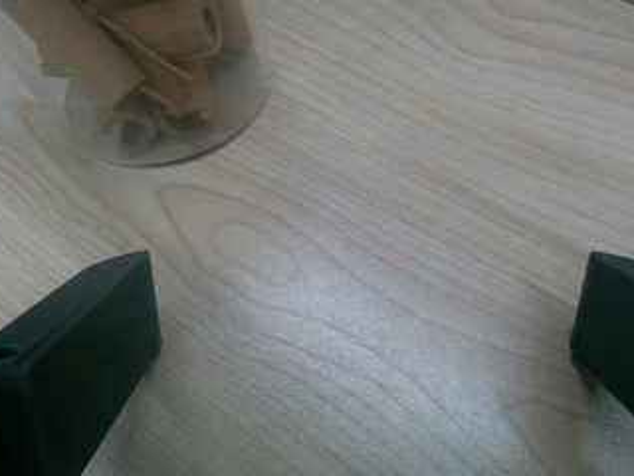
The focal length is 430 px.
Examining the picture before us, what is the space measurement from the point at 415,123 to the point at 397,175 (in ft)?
0.06

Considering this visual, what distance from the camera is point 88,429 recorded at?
0.206 ft

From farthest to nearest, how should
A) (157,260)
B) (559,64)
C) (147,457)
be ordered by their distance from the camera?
(559,64), (157,260), (147,457)

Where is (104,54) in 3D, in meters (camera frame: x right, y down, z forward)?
(-0.046, -0.039, 0.093)

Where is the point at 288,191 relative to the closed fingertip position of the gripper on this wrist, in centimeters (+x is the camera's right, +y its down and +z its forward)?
(-1.9, -1.9, 0.3)

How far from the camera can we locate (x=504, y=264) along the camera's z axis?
0.340 ft

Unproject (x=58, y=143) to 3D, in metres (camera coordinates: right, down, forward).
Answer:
(-0.074, -0.027, 0.124)

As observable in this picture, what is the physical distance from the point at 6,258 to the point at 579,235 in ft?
0.47

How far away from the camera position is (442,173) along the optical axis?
0.381 feet

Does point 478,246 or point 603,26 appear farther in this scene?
point 603,26

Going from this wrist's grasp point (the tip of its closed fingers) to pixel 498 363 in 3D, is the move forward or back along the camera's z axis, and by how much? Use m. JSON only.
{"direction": "back", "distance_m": 0.019}

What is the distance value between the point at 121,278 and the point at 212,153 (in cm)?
5.9

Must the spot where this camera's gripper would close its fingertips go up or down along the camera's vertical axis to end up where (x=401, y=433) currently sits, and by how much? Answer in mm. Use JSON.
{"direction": "down", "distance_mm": 34}

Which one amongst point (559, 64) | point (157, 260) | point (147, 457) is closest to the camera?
point (147, 457)

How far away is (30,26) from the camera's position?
8.6 centimetres

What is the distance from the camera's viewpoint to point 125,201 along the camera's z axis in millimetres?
115

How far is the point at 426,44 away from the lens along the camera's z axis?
0.14 meters

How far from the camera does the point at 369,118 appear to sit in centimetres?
12.6

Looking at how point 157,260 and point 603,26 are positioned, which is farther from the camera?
point 603,26

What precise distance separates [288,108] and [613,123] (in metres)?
0.10

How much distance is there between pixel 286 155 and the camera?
120 mm

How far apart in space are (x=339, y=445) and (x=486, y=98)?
0.10 m

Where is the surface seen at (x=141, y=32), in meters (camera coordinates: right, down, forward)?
(-0.038, -0.045, 0.094)

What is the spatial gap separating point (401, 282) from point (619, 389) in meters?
0.05

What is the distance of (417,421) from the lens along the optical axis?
8.8cm

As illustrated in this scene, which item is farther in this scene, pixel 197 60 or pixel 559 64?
pixel 559 64

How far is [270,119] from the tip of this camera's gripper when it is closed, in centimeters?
5.0
